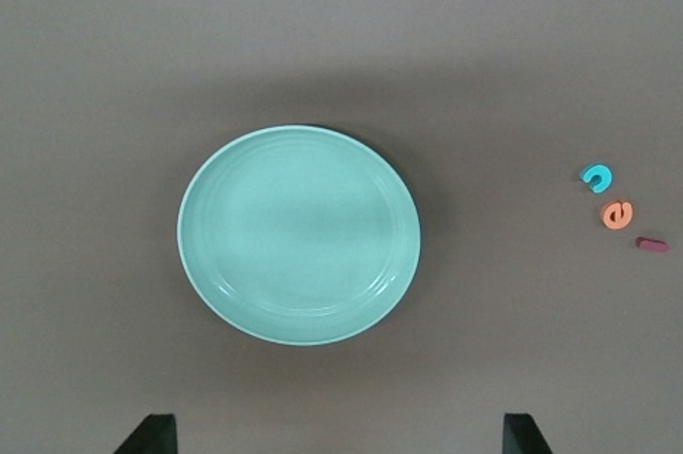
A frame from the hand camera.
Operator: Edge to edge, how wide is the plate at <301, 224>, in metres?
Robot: Approx. 0.196m.
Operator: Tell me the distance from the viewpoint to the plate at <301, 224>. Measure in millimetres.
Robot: Approx. 471mm.
